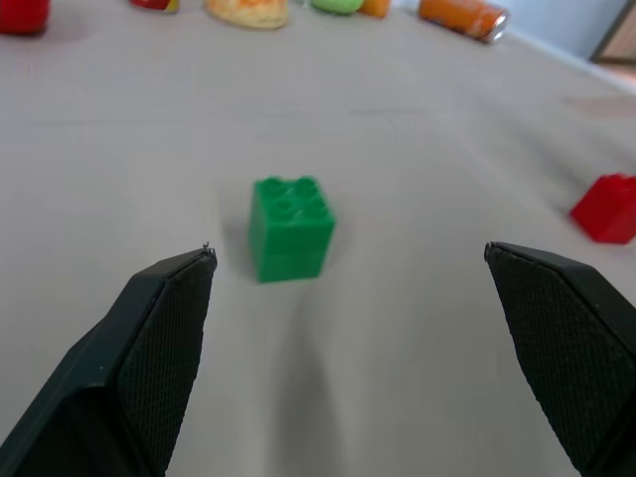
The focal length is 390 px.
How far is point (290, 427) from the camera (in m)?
0.14
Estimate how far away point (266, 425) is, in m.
0.14
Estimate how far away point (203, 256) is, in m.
0.10
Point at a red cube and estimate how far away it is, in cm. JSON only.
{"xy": [606, 211], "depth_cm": 26.4}
